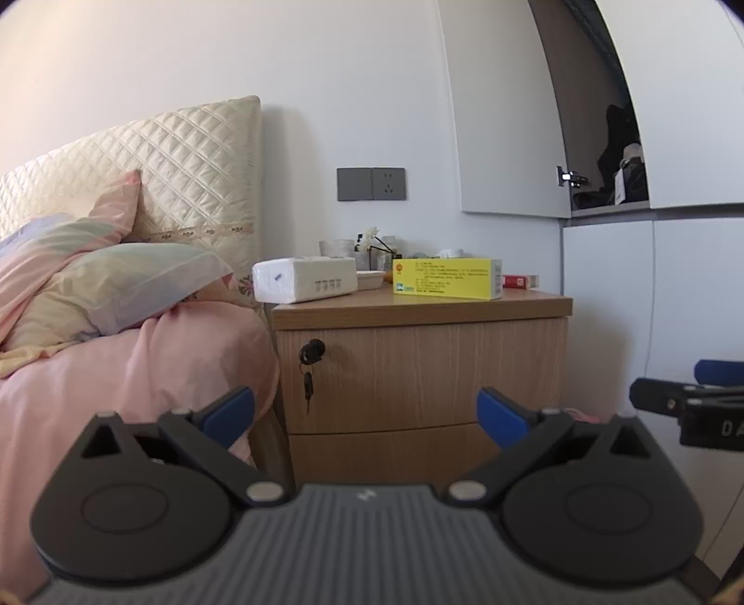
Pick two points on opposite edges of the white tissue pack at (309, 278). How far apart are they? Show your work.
Actual size ≈ 15.7 cm
Edge pixels: (253, 283), (355, 274)
Size in pixels = √((355 - 253)² + (283 - 274)²) = 102 px
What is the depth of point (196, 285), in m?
0.47
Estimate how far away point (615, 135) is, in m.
0.77
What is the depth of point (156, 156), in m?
0.64
